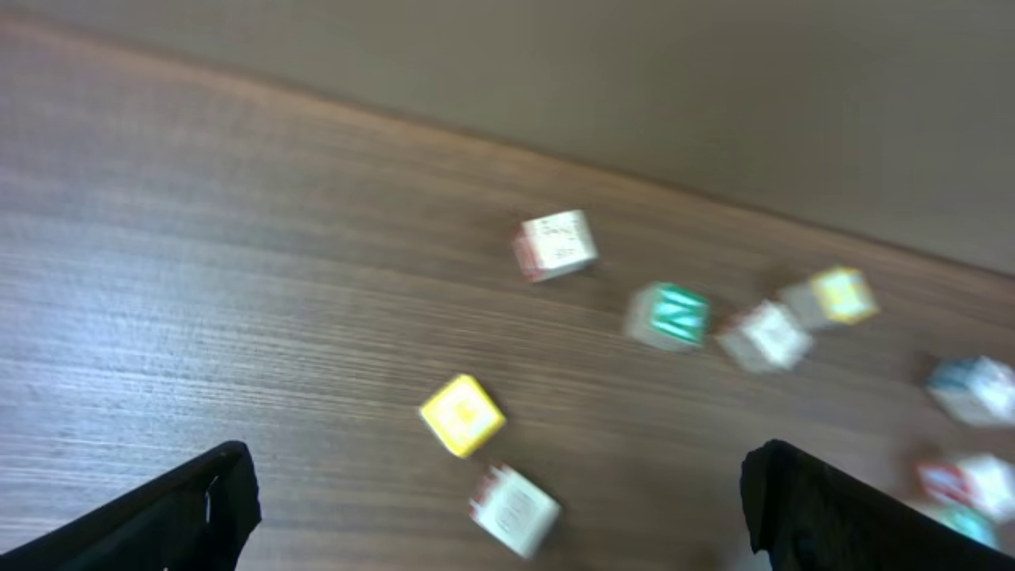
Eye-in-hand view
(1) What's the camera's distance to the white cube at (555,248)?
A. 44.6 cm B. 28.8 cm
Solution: B
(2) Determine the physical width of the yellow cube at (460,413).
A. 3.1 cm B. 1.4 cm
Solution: A
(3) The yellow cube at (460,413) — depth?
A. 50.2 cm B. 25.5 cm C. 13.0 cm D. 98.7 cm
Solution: B
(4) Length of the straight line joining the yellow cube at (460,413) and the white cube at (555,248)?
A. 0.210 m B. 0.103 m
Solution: B
